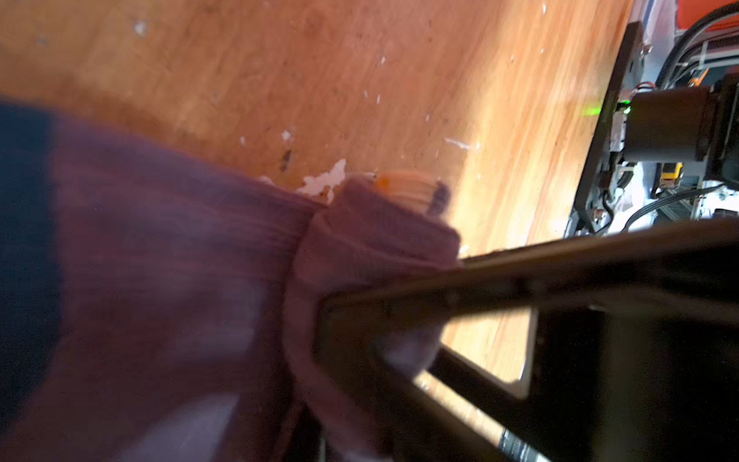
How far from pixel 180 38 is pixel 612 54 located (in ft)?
1.153

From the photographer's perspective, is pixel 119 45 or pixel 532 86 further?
pixel 532 86

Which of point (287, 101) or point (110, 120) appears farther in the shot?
point (287, 101)

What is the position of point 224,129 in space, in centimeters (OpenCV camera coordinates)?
(-3.6, -2.4, 7.2)

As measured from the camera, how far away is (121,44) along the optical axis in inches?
2.23

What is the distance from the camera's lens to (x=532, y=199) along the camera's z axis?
21.0cm

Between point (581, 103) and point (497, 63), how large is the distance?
139mm

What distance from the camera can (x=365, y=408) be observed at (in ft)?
0.232

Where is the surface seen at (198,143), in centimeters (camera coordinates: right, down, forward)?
(-4.1, -2.0, 6.9)

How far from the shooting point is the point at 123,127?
0.059 m

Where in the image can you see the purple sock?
(177, 287)

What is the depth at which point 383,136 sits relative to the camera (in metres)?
0.109

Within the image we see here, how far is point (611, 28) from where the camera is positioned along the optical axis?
10.32 inches

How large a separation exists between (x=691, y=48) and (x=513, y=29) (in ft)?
1.377

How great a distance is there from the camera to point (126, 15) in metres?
0.056

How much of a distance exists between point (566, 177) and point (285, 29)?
0.248 metres

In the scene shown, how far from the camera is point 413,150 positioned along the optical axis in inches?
4.76
